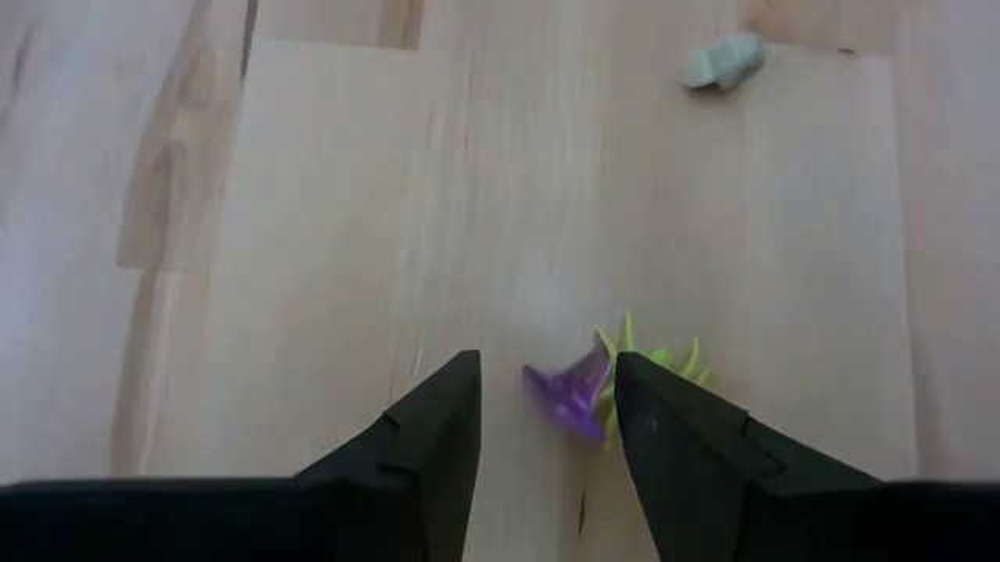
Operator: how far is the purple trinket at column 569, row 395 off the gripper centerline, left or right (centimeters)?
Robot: right: 0.5cm
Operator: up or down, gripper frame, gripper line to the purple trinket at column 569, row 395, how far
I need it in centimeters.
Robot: down: 1.0cm
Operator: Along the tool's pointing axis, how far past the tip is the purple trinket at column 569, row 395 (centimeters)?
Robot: roughly 0.7cm
